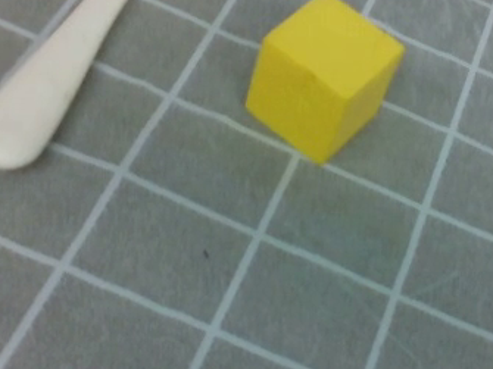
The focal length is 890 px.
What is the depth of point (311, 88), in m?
0.29
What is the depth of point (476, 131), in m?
0.34
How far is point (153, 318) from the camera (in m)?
0.27
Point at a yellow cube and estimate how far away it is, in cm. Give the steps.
Location: (325, 75)
Edge pixels: (277, 133), (363, 16)
Size in the image = sqrt((363 - 277)^2 + (133 - 16)^2) = 145 px
True size ≈ 4.9 cm
Distance from the camera = focal length * true size / size in the image = 890 * 4.9 / 145 = 30.1 cm
